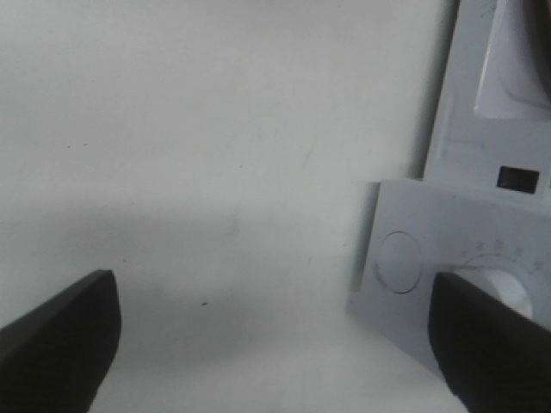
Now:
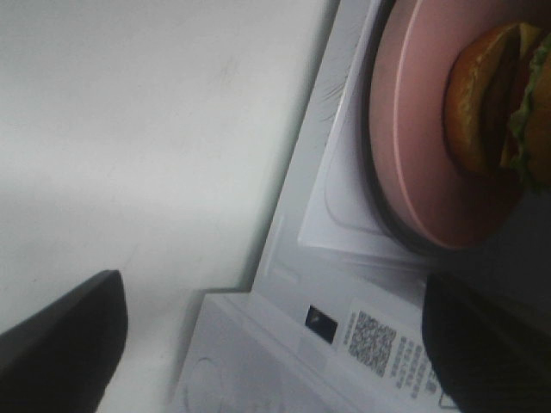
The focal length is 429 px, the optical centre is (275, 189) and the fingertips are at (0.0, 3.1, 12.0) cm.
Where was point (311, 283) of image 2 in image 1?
[498, 147]
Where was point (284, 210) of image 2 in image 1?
[452, 90]
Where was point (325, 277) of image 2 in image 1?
[516, 135]
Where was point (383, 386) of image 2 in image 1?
out of view
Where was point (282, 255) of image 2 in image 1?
[457, 132]
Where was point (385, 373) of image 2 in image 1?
out of view
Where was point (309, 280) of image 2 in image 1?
[495, 145]
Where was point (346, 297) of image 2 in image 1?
[547, 145]
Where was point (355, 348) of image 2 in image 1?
out of view
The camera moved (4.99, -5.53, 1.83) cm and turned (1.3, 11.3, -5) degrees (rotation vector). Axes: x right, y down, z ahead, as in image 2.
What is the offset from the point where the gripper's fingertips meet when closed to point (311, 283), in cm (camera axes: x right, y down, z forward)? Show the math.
In image 1: (498, 147)
Lens distortion: small
Corrected for the turn = (498, 147) rotated by (-1.3, -11.3, 5) degrees = (401, 174)
Disparity in y = 174 - 283 = -109 px
Pixels from centre = 174 - 189 = -15 px
Depth = (focal length * move down - pixels from centre * move ahead) / disparity = (429 * (-5.53) - (-15) * 1.83) / (-109) = (-2372.37 - (-27.45)) / (-109) = -2344.92 / (-109) = 21.5 cm
Right of the camera = (x - centre x) * depth / focal length = (311 - 275) * 21.5 / 429 = 1.8 cm
Down from the camera = (y - centre y) * depth / focal length = (283 - 189) * 21.5 / 429 = 4.7 cm
Offset = (right, down, depth) - fingertips = (1.8, 4.7, 21.5) - (0.0, 3.1, 12.0) = (1.8, 1.6, 9.5) cm
Would closing now pinch that exact spot? no
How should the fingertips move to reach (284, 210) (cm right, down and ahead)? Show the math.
In image 1: (452, 90)
Lens distortion: small
Corrected for the turn = (452, 90) rotated by (-1.3, -11.3, 5) degrees = (366, 117)
Disparity in y = 117 - 210 = -93 px
Pixels from centre = 117 - 189 = -72 px
Depth = (focal length * move down - pixels from centre * move ahead) / disparity = (429 * (-5.53) - (-72) * 1.83) / (-93) = (-2372.37 - (-131.76)) / (-93) = -2240.61 / (-93) = 24.1 cm
Right of the camera = (x - centre x) * depth / focal length = (284 - 275) * 24.1 / 429 = 0.5 cm
Down from the camera = (y - centre y) * depth / focal length = (210 - 189) * 24.1 / 429 = 1.2 cm
Offset = (right, down, depth) - fingertips = (0.5, 1.2, 24.1) - (0.0, 3.1, 12.0) = (0.5, -1.9, 12.1) cm
Would closing now pinch that exact spot? no
